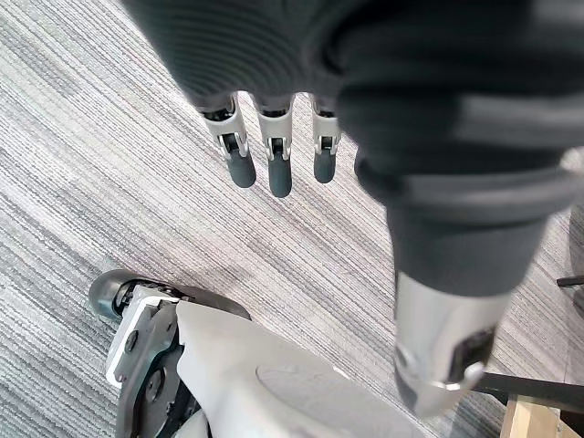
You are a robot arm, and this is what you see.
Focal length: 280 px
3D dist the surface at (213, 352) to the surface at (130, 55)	55.7 cm.
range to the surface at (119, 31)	46.7 cm.
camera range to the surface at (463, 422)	49.8 cm.
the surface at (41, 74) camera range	41.6 cm.
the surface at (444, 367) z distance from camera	6.8 cm.
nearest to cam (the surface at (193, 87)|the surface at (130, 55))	The surface at (193, 87).
